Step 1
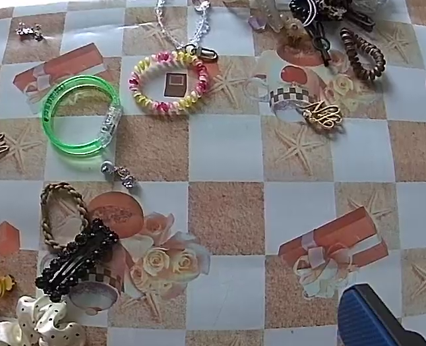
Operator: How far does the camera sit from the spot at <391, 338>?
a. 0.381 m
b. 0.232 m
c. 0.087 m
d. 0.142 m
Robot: c
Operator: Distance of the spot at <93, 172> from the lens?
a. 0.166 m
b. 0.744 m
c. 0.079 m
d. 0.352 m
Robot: d
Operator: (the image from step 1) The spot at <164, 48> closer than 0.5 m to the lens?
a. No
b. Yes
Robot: b
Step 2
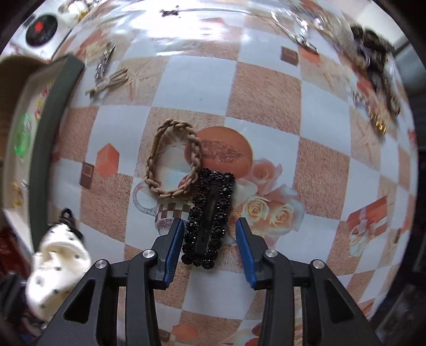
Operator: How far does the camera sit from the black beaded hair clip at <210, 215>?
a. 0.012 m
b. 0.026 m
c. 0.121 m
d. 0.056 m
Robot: c
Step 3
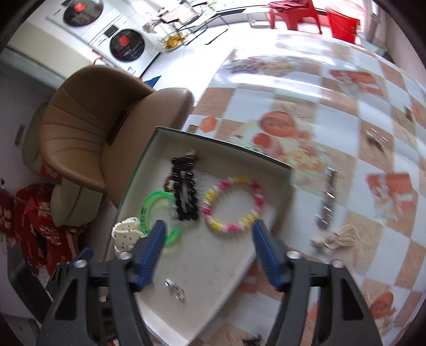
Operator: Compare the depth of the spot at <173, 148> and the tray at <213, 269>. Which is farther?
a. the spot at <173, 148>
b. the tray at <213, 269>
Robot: a
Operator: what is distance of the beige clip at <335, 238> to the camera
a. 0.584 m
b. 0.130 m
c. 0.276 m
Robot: b
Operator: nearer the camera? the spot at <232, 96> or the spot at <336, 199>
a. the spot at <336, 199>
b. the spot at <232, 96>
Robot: a
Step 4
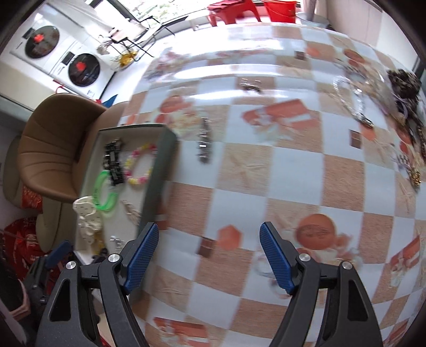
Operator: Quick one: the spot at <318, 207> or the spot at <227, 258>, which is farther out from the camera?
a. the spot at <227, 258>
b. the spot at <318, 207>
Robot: a
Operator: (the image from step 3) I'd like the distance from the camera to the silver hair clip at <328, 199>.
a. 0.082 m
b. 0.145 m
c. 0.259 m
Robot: b
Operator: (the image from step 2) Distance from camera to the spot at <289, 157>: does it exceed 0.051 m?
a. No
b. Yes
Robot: b
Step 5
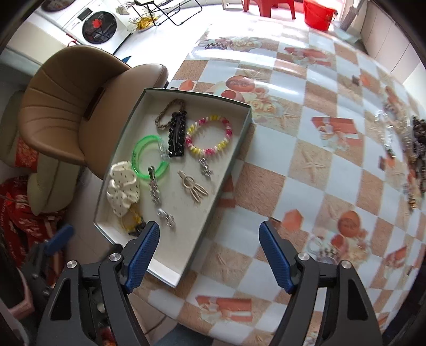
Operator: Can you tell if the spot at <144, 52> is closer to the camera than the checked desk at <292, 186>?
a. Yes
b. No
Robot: b
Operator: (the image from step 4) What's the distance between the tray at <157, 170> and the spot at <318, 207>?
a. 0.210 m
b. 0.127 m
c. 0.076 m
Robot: a
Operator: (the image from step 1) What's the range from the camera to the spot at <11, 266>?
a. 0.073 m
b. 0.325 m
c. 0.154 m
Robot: b
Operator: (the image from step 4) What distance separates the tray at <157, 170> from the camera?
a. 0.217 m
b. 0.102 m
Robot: a
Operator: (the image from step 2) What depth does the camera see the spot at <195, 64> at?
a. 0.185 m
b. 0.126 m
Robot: b
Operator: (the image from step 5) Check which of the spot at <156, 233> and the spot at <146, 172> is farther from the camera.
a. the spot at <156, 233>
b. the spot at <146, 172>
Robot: b
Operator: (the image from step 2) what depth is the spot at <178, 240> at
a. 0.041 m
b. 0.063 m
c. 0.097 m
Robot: c
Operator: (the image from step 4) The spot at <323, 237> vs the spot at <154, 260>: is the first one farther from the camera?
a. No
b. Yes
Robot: a
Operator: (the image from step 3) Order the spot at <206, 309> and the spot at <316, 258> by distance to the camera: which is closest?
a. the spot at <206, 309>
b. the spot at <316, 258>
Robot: b
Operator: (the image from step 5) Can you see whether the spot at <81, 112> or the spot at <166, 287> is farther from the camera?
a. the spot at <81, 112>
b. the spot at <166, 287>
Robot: a
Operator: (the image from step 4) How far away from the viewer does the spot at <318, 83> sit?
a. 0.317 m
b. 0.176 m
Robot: b
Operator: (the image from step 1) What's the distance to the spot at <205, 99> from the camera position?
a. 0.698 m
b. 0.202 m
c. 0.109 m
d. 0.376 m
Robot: d
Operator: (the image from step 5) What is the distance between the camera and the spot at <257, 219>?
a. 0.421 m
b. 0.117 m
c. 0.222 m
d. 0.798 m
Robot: c
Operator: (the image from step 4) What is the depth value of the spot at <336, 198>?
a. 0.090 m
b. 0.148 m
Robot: b
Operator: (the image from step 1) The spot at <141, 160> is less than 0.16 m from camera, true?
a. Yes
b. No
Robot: b
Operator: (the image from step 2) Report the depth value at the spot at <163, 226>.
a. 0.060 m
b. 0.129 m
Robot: b
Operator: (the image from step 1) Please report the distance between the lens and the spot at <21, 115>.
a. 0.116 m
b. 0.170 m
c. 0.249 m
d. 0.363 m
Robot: d
